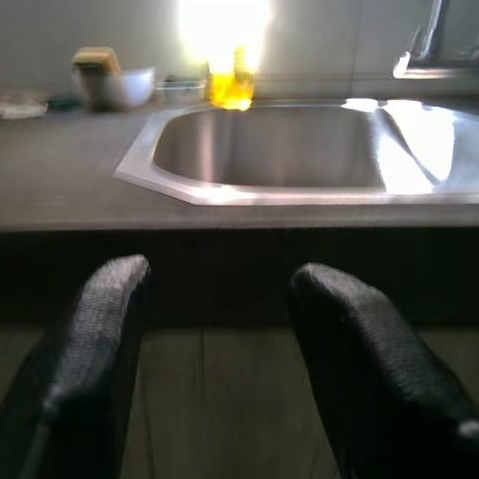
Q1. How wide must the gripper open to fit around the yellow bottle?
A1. About 3.0 inches.

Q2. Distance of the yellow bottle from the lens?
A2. Roughly 27.4 inches from the viewpoint.

